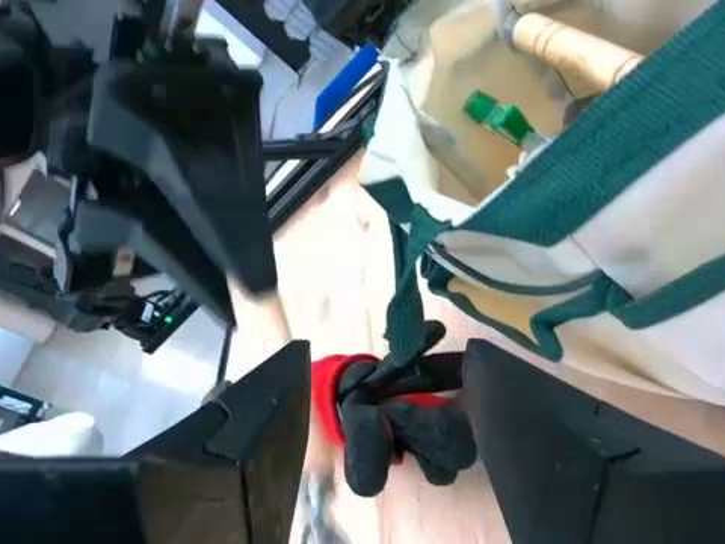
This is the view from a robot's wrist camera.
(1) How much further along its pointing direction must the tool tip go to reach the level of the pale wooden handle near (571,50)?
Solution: 0.128 meters
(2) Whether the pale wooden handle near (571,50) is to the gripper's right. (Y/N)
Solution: Y
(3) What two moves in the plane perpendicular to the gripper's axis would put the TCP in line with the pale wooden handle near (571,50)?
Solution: 0.088 meters to the right, 0.072 meters up
